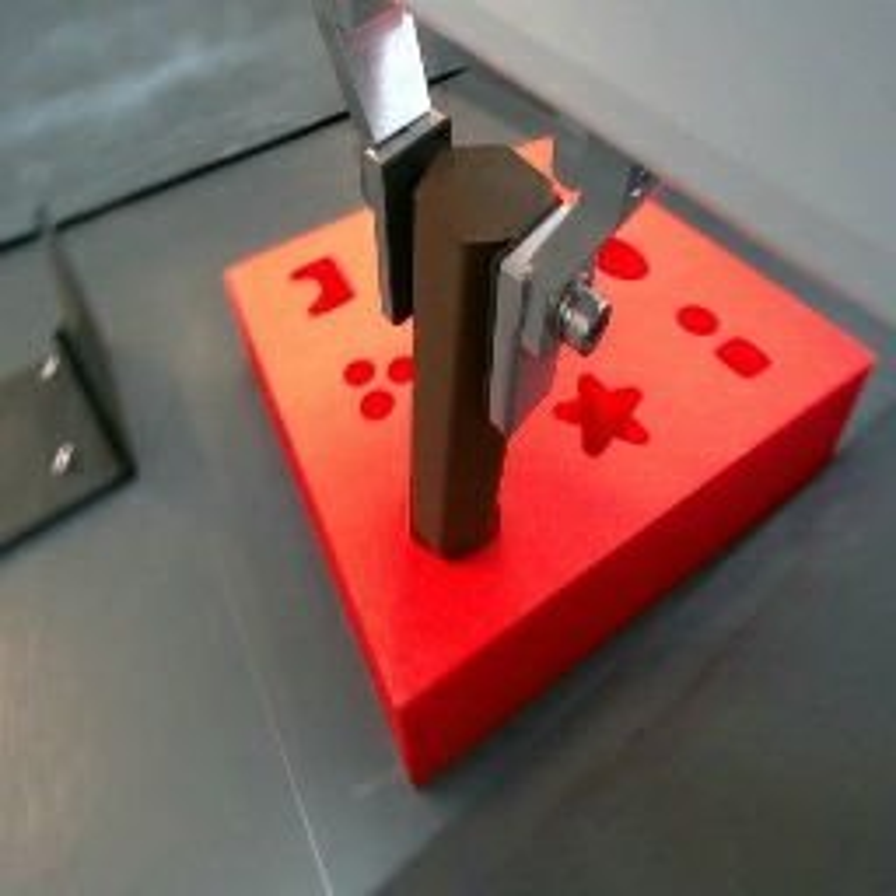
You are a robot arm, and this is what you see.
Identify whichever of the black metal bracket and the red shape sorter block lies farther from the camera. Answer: The black metal bracket.
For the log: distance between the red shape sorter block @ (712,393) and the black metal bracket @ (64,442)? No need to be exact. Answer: ~13 inches.
